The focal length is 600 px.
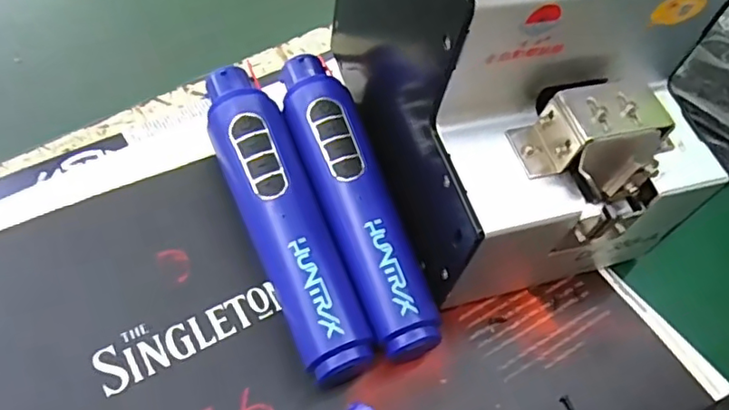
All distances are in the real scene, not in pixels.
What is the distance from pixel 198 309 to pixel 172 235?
4.4cm

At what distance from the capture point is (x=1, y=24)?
18.11 inches

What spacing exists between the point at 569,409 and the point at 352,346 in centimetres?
10.7

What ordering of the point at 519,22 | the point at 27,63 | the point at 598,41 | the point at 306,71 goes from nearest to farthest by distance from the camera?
the point at 519,22
the point at 598,41
the point at 306,71
the point at 27,63

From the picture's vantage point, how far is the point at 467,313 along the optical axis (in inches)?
11.76

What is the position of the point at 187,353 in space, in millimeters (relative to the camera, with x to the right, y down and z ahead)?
(-81, 68, 273)

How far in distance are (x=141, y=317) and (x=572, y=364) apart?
0.206 meters

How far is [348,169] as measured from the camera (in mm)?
295

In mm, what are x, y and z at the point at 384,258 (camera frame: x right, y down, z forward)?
(9, 25, 272)

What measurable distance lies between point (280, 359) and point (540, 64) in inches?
6.93

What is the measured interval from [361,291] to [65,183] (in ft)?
0.545

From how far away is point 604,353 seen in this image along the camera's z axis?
296 mm

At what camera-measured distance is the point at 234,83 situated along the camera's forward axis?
0.324 m

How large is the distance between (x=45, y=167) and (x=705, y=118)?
0.377m

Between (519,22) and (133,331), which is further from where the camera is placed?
(133,331)

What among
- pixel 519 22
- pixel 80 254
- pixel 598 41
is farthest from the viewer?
pixel 80 254

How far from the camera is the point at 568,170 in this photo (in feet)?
0.819

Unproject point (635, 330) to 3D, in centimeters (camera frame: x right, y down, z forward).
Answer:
(13.7, 6.3, 30.2)

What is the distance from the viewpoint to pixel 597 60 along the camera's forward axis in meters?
0.264

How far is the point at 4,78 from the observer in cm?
46.5

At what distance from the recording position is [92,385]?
0.852ft

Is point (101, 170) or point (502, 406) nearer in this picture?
point (502, 406)

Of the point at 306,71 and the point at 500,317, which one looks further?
the point at 306,71
